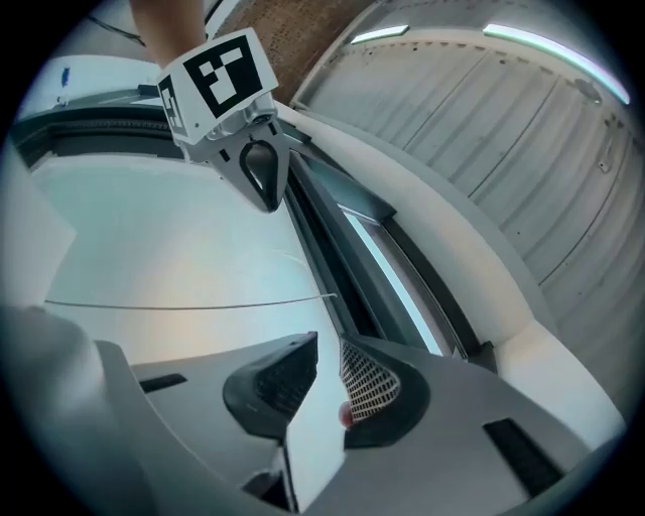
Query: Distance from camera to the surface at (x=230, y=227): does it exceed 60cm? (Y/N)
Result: N
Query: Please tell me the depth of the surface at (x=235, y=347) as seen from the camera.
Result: Approximately 14.4cm.
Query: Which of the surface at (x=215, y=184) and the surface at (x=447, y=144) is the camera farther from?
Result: Farther: the surface at (x=447, y=144)
